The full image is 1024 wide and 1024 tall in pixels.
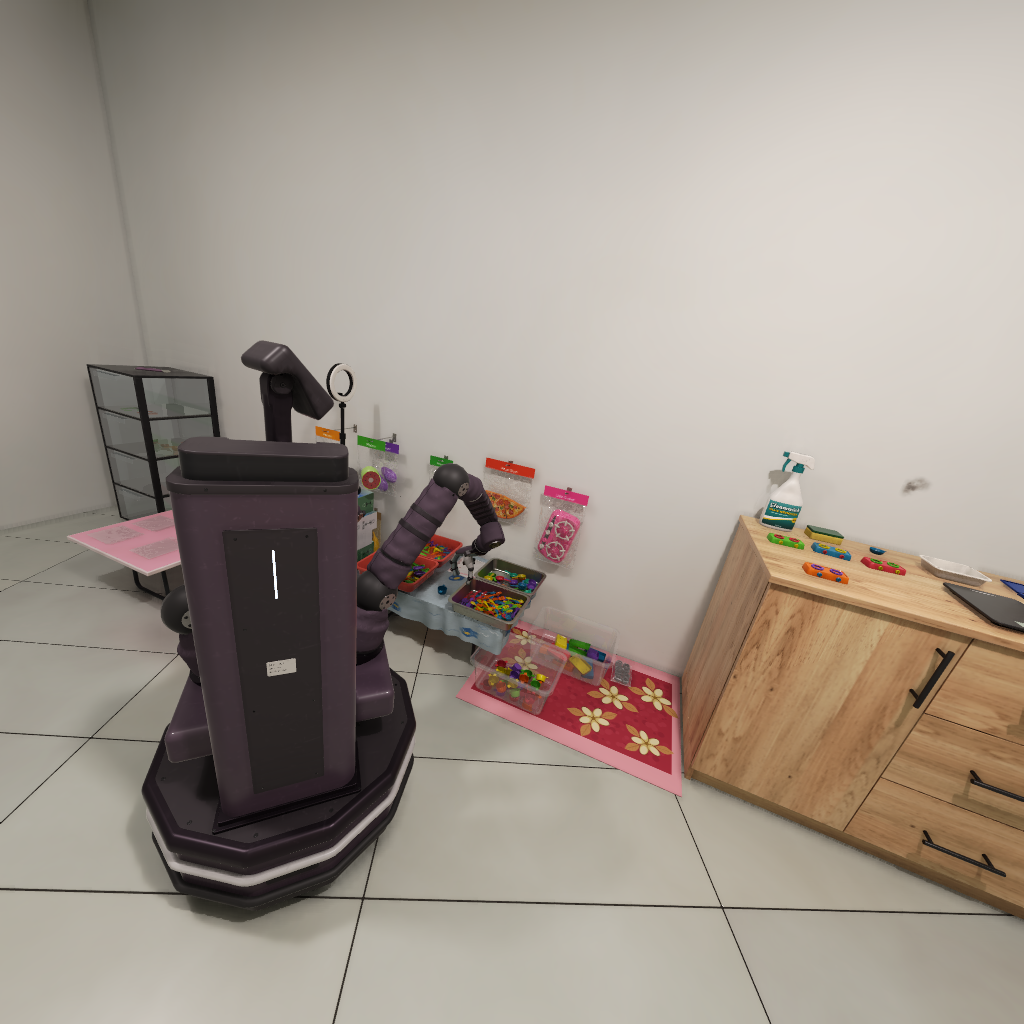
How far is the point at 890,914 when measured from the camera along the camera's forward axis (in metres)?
1.063

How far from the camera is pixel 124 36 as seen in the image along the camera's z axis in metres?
1.913

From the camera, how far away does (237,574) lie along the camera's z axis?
0.637m

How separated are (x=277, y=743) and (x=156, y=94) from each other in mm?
3018

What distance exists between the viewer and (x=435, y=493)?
1039 millimetres

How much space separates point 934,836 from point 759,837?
0.434 m

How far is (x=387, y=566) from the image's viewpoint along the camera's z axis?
39.80 inches

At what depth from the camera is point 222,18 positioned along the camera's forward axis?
1715 millimetres

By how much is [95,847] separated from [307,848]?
22.76 inches

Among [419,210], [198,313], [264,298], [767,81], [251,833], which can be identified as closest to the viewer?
[251,833]

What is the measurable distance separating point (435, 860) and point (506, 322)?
1.798 meters

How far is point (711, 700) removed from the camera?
1284 millimetres

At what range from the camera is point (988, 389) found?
1.192 metres

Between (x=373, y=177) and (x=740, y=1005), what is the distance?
2814mm

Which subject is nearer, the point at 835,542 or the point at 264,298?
the point at 835,542

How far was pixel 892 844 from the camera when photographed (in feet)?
3.730

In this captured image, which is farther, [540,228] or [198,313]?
[198,313]

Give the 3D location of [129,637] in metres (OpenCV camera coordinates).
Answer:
(-1.500, 0.492, 1.565)

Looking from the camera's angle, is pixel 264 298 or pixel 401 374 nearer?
pixel 401 374

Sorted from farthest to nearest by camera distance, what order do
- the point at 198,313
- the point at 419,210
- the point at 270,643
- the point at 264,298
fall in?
the point at 198,313 → the point at 264,298 → the point at 419,210 → the point at 270,643

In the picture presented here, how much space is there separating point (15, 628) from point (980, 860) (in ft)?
10.557

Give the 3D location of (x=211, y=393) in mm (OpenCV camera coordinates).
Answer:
(-1768, -697, 2349)

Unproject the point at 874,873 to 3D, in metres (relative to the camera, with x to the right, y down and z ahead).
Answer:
(1.047, 1.044, 1.153)
